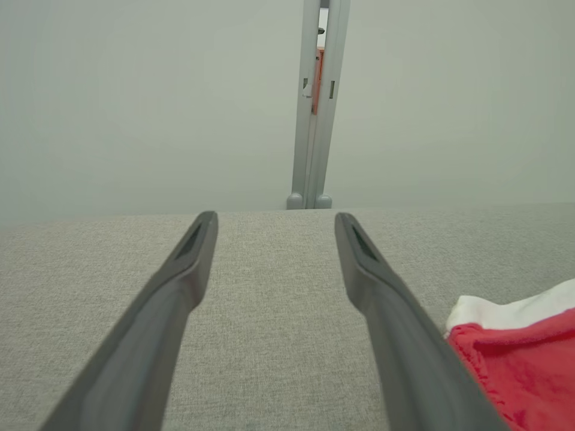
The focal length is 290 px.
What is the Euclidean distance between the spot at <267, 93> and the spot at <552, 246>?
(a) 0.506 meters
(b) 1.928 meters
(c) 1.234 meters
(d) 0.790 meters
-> (a) 0.506 meters
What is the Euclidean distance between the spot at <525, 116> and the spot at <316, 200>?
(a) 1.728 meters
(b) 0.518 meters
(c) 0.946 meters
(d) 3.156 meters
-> (b) 0.518 meters
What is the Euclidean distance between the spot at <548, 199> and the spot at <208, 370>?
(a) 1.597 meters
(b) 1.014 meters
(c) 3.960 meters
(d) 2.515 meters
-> (b) 1.014 meters
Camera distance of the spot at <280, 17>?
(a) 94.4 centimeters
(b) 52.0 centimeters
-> (b) 52.0 centimeters
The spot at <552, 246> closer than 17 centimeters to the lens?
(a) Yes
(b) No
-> (b) No
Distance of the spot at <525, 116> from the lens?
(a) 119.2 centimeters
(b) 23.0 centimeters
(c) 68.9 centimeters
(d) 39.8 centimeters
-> (c) 68.9 centimeters
